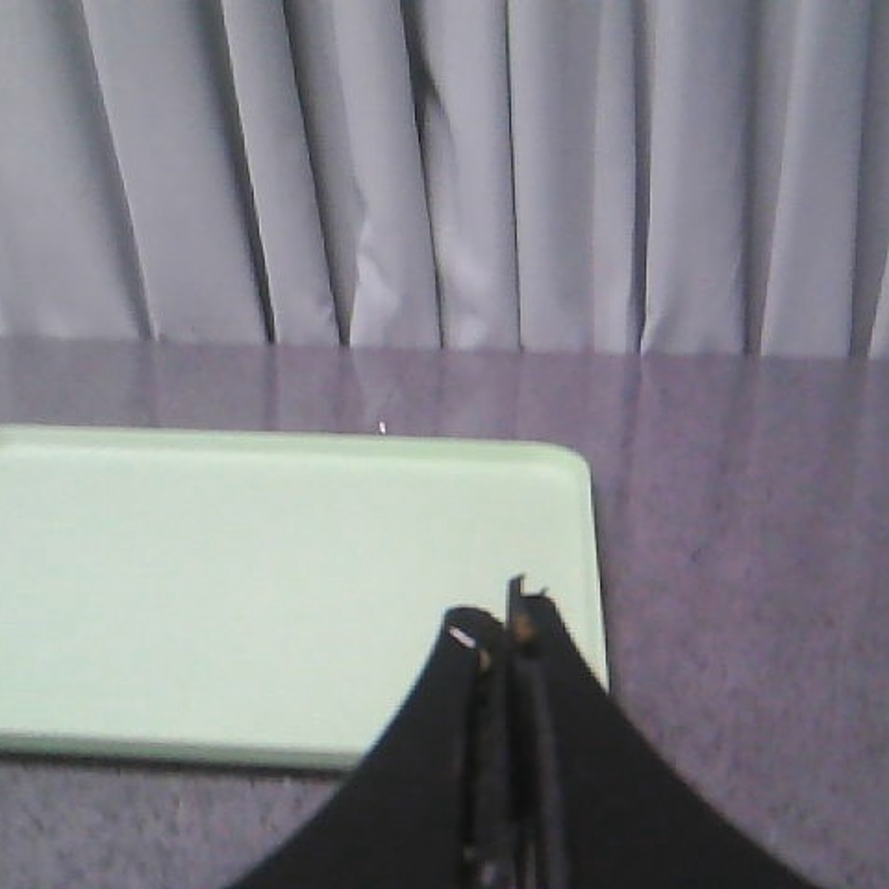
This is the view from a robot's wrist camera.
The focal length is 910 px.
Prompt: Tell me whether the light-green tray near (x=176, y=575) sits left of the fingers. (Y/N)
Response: Y.

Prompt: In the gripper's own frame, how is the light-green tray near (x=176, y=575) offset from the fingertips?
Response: 14.3cm to the left / 13.7cm down / 26.2cm forward.

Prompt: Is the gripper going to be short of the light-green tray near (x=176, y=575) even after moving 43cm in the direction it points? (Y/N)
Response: N.

